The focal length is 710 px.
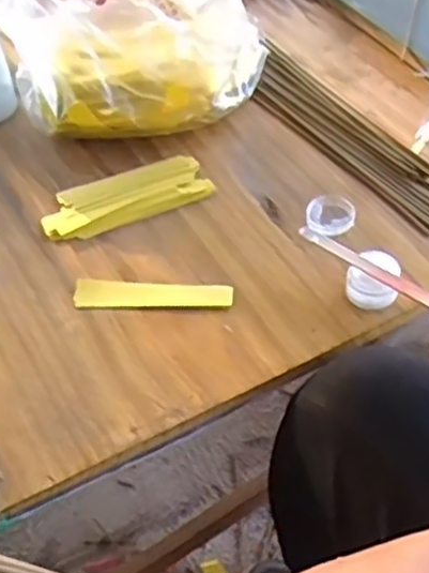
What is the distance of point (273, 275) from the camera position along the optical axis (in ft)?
1.740

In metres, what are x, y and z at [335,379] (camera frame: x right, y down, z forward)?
(0.076, 0.059, 0.443)

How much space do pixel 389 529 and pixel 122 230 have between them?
0.309 m

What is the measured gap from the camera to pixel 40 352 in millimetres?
494

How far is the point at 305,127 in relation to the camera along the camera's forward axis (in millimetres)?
640

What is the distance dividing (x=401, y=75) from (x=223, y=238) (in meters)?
0.259

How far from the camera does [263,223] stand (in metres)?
0.569

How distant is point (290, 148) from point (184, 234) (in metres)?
0.134

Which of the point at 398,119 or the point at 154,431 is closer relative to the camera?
the point at 154,431

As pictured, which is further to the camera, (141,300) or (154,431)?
(141,300)

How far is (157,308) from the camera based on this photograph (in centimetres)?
51.4

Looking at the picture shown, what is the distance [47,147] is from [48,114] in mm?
28

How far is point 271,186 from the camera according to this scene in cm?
59.6

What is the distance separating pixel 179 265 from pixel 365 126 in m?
0.218

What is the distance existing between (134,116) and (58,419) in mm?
285

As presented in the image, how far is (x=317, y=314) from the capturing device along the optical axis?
0.505 metres

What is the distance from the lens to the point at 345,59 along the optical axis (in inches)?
27.98

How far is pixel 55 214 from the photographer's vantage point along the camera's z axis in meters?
0.582

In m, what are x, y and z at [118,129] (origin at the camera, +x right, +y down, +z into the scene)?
(-0.082, -0.133, 0.623)

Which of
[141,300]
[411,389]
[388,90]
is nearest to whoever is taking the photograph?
[411,389]

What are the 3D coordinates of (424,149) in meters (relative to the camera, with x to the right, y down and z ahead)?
(0.177, -0.115, 0.613)

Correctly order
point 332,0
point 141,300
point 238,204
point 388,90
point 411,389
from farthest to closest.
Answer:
point 332,0 > point 388,90 > point 238,204 > point 141,300 > point 411,389

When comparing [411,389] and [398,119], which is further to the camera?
[398,119]
